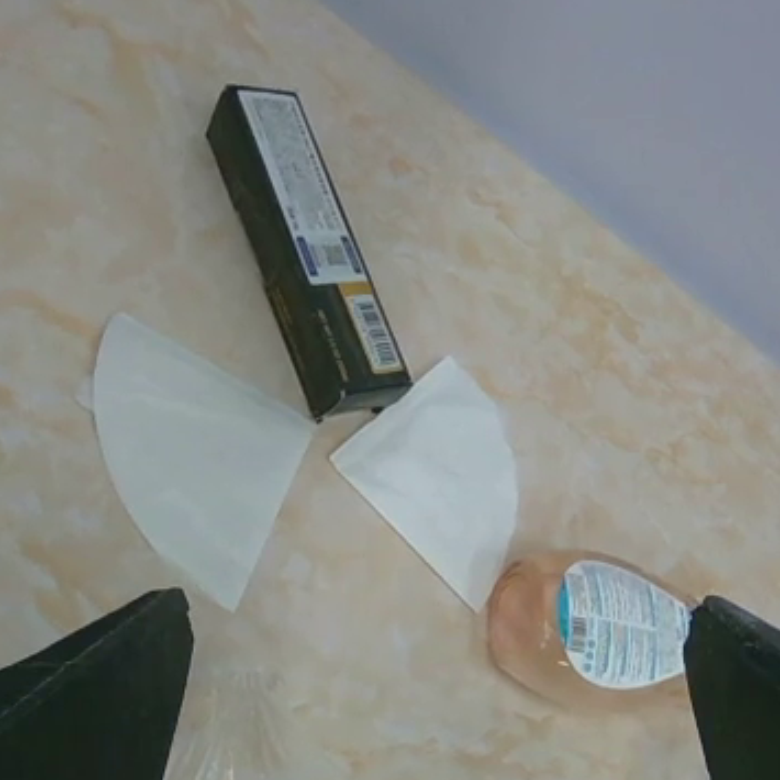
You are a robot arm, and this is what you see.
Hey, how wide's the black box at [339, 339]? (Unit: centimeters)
5.2 cm.
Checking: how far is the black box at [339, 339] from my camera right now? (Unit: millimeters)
439 mm.
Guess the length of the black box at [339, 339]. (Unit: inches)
7.4 in.
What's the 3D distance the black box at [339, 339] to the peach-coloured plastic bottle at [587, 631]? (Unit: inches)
7.8 in.
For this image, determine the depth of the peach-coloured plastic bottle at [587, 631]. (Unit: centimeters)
44.8 cm.
